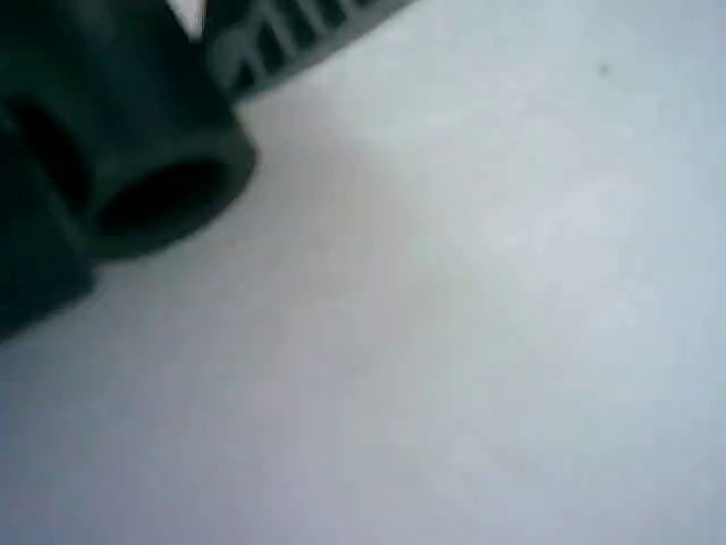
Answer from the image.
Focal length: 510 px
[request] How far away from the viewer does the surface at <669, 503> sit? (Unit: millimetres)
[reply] It's about 171 mm away.
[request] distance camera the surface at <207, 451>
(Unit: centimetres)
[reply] Roughly 15.9 cm.
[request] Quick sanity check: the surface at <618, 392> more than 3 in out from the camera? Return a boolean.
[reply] true
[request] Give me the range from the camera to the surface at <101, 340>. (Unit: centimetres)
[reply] Estimated at 14.6 cm.
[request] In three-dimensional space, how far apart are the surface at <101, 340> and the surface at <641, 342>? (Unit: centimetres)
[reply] Close to 15.5 cm.
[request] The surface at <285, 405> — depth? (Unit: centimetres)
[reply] It's 15.4 cm away.
